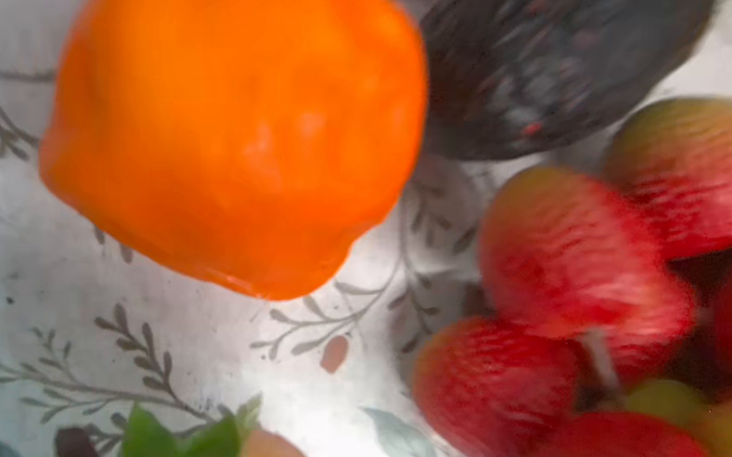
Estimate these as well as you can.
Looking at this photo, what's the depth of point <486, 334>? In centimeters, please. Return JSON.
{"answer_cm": 14.8}

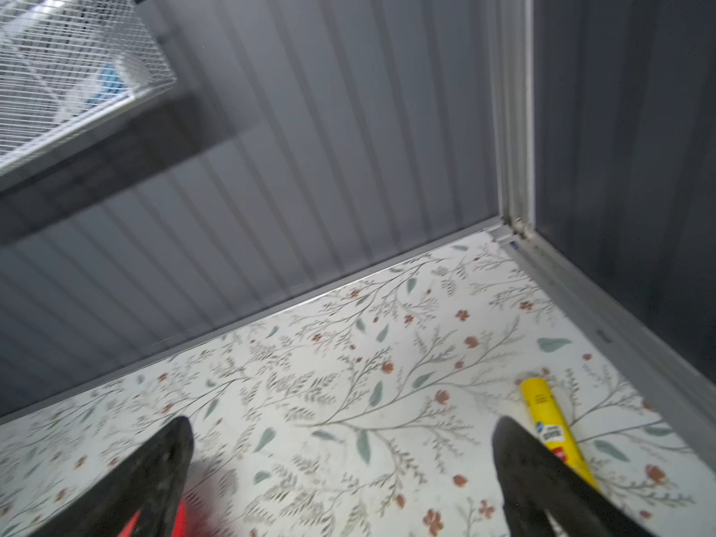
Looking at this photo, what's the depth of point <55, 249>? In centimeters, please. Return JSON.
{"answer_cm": 45.4}

